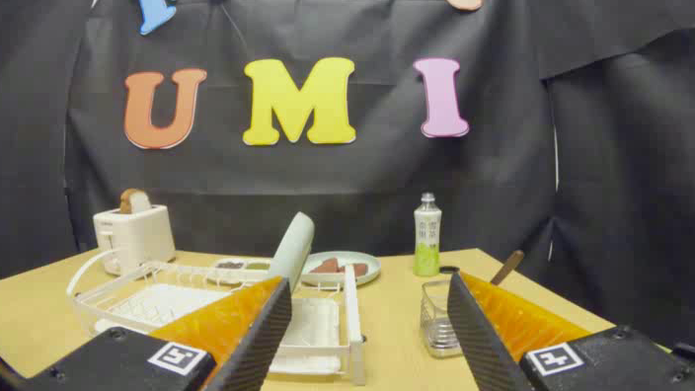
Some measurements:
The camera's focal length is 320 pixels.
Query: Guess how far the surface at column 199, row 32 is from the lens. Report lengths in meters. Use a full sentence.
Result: From the viewpoint of this photo, the surface at column 199, row 32 is 0.856 meters away.
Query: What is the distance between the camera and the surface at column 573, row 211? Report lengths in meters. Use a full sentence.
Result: The camera's distance to the surface at column 573, row 211 comes out to 0.868 meters.
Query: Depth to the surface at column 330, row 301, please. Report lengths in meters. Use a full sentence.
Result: The camera sees the surface at column 330, row 301 at a depth of 0.557 meters.
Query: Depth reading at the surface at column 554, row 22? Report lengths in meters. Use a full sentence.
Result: The range from the camera to the surface at column 554, row 22 is 0.754 meters.
